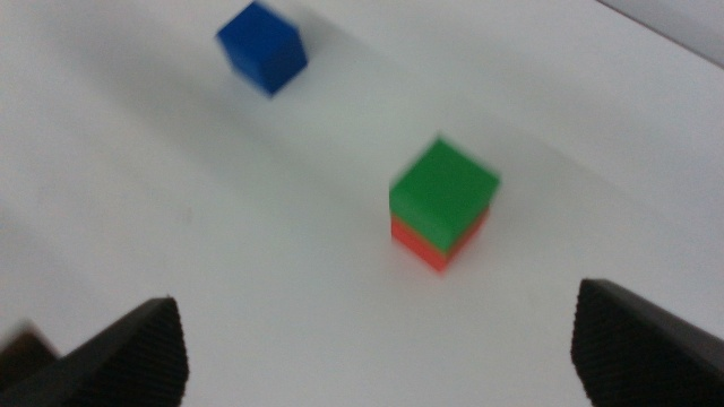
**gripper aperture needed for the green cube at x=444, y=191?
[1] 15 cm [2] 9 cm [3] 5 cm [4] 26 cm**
[3] 5 cm

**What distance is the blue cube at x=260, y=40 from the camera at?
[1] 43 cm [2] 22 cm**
[1] 43 cm

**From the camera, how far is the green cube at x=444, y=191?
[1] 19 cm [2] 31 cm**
[2] 31 cm

